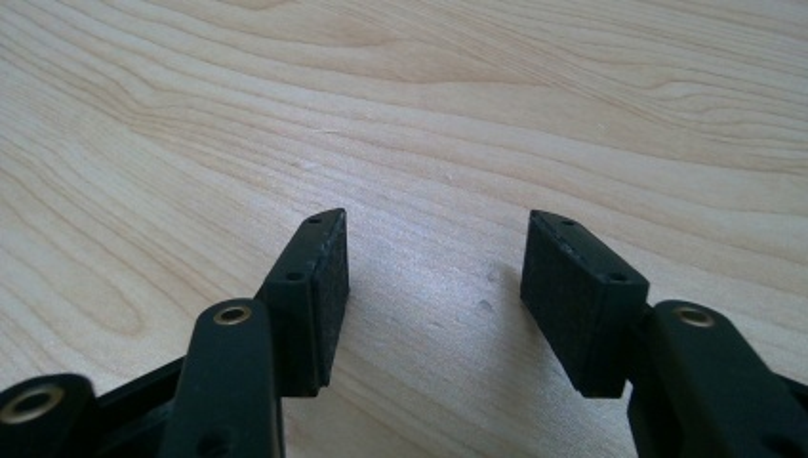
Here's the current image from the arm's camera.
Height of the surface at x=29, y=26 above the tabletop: 0.0 cm
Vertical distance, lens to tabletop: 10.1 cm
